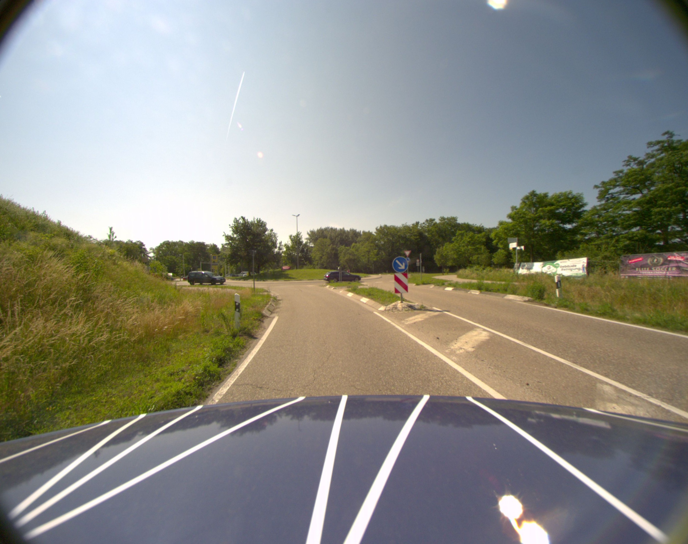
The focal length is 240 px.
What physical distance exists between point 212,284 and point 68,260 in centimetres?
2166

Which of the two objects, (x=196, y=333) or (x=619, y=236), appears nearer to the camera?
(x=196, y=333)

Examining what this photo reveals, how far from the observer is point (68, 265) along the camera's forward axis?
8.01m

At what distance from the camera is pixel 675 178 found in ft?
106

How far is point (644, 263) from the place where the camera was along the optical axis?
1489 centimetres

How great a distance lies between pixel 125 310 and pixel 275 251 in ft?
140

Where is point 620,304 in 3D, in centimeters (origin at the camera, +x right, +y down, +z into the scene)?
(998, 108, 877)

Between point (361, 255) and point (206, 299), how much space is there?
6027 centimetres

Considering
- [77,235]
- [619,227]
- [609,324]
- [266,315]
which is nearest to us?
[609,324]

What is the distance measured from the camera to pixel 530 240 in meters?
24.3

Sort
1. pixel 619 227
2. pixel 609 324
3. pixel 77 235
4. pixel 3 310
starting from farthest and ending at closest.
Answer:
1. pixel 619 227
2. pixel 77 235
3. pixel 609 324
4. pixel 3 310

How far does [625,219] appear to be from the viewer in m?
33.7

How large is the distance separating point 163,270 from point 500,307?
19474mm

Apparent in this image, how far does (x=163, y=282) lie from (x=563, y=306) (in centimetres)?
1845

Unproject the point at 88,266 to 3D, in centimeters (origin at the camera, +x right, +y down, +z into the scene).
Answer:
(-808, -26, 760)

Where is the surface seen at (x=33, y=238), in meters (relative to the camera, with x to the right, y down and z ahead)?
(-10.43, -1.21, 8.08)

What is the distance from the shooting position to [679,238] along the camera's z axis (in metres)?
35.8

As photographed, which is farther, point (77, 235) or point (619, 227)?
point (619, 227)

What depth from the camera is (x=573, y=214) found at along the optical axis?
23349 mm

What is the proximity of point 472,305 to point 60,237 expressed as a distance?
16705 mm

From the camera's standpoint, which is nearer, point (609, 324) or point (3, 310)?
point (3, 310)

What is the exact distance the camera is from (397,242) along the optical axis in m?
71.6

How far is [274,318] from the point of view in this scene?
29.2 ft
